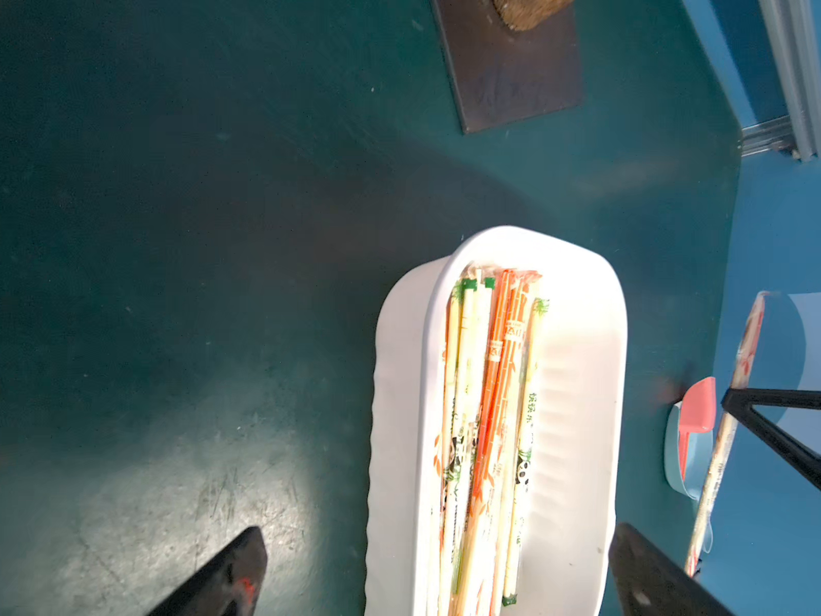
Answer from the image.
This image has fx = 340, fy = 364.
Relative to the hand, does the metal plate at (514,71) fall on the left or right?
The answer is right.
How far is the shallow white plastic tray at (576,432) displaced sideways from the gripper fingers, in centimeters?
9.5 centimeters right, more or less.
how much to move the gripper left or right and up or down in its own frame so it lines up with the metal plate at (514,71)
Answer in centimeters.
It's 4.9 centimeters right and 12.3 centimeters up in the gripper's frame.
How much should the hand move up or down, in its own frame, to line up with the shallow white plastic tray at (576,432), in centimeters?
Shift 8.4 centimeters down.
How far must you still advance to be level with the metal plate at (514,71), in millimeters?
207 millimeters more.
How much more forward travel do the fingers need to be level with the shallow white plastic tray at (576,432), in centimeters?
About 11.8 centimeters, forward only.
